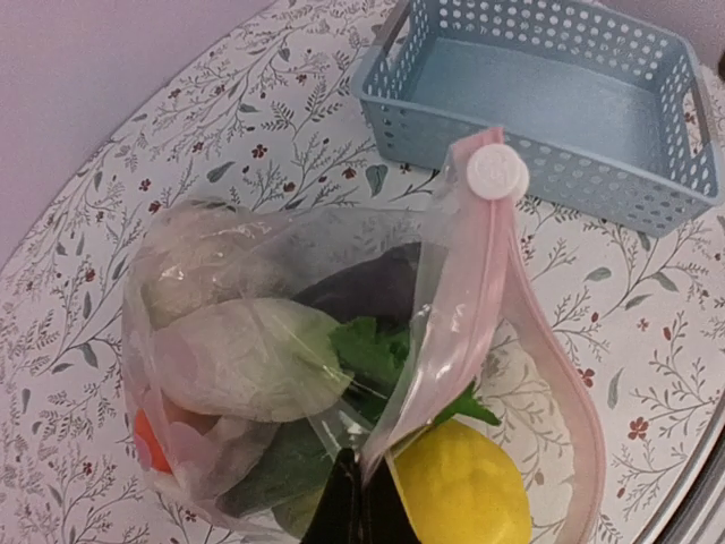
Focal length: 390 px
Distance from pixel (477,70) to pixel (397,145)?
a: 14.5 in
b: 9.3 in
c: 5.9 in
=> c
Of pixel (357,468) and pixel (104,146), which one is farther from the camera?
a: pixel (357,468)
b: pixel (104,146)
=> b
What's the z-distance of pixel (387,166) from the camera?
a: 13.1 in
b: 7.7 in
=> a
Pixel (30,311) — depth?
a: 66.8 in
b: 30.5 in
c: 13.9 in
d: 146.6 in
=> c
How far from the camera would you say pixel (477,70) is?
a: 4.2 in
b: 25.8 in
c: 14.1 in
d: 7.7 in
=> c
